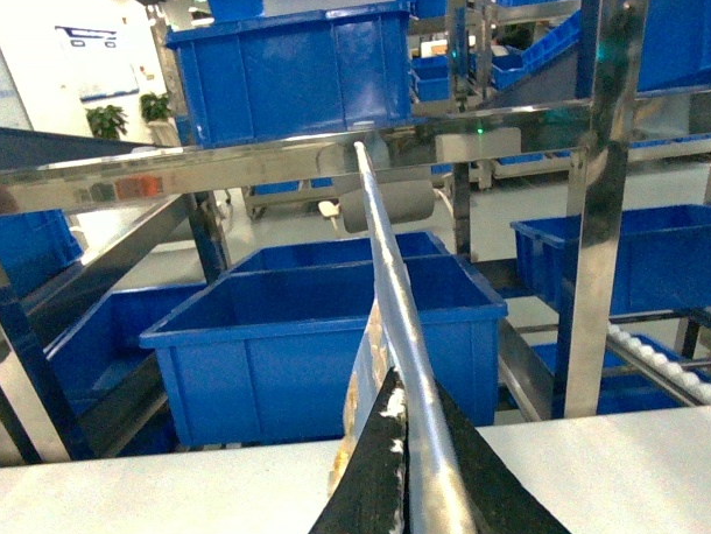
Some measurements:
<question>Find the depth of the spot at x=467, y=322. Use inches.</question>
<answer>The spot at x=467, y=322 sits about 22.9 in away.</answer>
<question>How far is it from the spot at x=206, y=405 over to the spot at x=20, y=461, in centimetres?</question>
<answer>23.7 cm</answer>
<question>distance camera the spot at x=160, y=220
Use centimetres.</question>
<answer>Around 102.6 cm.</answer>
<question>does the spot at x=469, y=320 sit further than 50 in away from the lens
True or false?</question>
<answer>false</answer>
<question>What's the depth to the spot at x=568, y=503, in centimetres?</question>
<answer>44.0 cm.</answer>
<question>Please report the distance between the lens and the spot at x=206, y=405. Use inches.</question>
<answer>It's about 24.6 in away.</answer>
